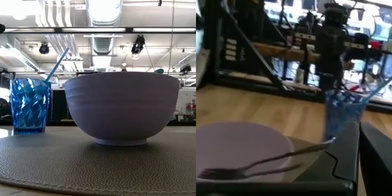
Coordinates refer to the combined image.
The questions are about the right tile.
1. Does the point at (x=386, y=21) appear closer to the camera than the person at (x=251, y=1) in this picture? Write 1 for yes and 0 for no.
0
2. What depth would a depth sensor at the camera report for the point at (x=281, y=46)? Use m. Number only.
1.8
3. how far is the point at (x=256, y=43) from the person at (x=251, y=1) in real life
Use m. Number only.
0.3
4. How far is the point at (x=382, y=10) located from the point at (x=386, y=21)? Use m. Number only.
0.2
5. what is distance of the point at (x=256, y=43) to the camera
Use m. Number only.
1.8
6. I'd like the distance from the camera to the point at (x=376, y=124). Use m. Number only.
0.6
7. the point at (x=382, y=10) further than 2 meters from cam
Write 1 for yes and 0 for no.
1
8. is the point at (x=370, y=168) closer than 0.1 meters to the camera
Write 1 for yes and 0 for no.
1
